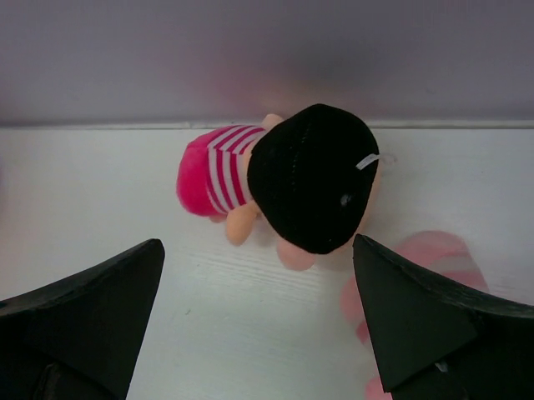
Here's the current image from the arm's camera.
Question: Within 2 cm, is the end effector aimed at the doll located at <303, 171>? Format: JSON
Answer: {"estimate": false}

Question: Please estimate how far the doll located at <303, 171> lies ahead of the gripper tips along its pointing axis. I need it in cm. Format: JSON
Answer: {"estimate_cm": 7.0}

